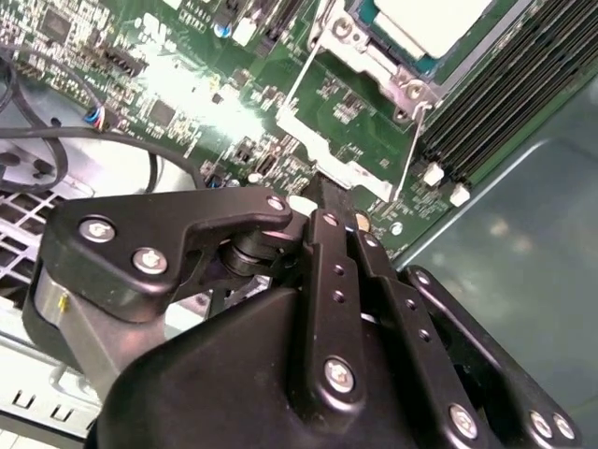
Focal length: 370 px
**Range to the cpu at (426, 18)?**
162mm.

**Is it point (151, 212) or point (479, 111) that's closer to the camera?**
Point (151, 212).

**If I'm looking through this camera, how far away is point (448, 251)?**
210mm.

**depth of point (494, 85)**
183mm.

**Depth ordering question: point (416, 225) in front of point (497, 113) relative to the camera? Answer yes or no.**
No.

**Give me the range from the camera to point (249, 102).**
190mm.

